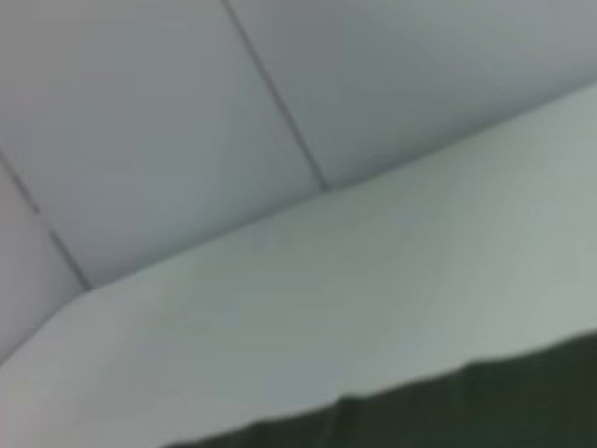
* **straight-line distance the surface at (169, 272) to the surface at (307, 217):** 20cm
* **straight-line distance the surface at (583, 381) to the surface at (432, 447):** 8cm
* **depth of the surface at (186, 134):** 108cm
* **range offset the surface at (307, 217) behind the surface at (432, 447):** 52cm
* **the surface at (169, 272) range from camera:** 111cm
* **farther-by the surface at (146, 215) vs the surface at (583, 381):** 70cm
